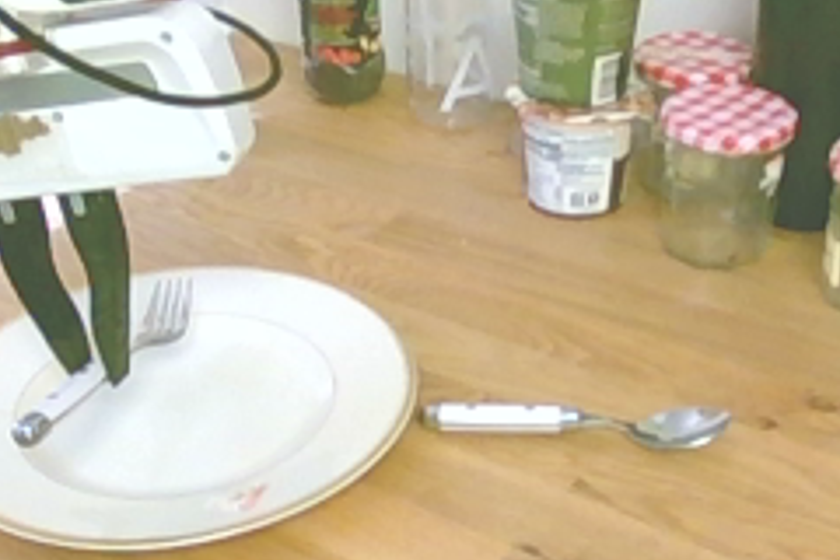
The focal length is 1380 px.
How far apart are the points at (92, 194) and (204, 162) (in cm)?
5.9
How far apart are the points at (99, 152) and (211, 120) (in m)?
0.06
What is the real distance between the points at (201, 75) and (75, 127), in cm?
6.6
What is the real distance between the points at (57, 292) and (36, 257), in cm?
1.9
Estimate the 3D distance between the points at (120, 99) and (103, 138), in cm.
2.0
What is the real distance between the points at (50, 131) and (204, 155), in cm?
7.0
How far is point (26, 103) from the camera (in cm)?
60.8
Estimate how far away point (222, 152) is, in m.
0.61
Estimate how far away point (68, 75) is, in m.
0.60
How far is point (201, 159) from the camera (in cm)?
61.1
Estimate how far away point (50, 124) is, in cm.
61.1
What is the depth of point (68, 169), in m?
0.62
